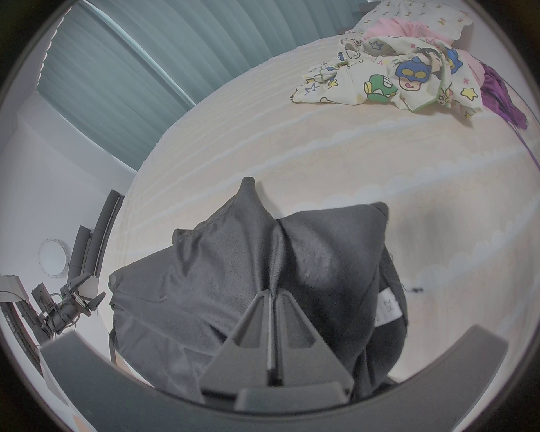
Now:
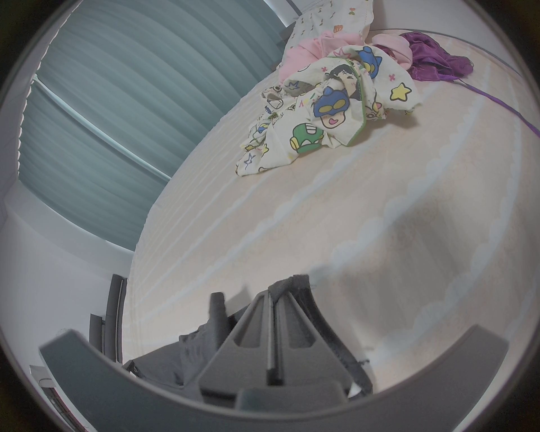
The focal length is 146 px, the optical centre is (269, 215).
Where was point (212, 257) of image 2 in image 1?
[243, 164]
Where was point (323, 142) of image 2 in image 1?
[393, 99]
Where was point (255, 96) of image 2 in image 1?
[317, 48]
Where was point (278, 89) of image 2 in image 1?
[358, 43]
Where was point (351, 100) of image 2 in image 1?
[432, 76]
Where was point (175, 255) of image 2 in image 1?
[193, 165]
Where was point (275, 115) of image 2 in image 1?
[346, 63]
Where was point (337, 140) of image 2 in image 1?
[405, 103]
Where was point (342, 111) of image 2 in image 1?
[420, 82]
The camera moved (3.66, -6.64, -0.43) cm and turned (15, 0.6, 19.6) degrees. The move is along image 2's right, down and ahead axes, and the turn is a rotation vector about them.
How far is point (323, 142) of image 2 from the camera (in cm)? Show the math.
Match in image 1: (393, 99)
Lens distortion: too large to triangulate
Depth ≈ 16.5 cm
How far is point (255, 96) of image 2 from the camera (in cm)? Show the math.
Match in image 1: (317, 48)
Lens distortion: too large to triangulate
Depth ≈ 59.8 cm
